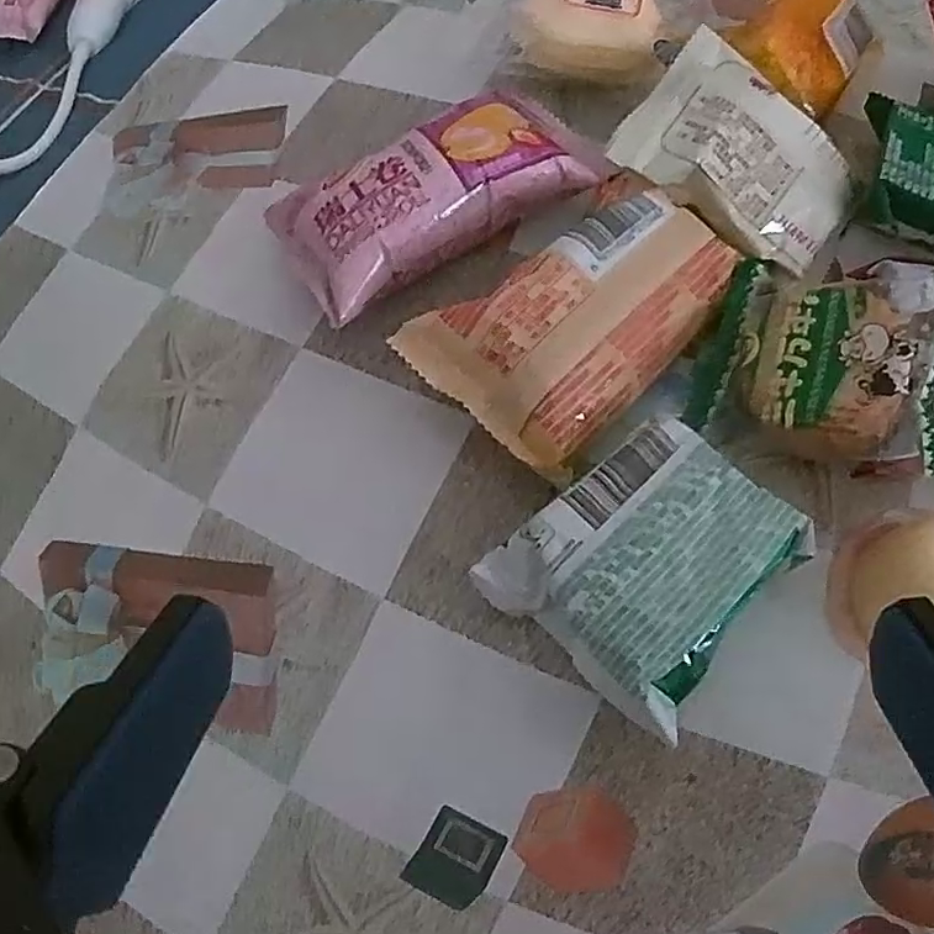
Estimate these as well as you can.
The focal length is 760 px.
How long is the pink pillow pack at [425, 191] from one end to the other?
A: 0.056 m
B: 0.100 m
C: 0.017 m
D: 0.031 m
B: 0.100 m
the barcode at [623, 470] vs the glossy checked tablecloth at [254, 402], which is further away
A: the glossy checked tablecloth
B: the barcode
A: the glossy checked tablecloth
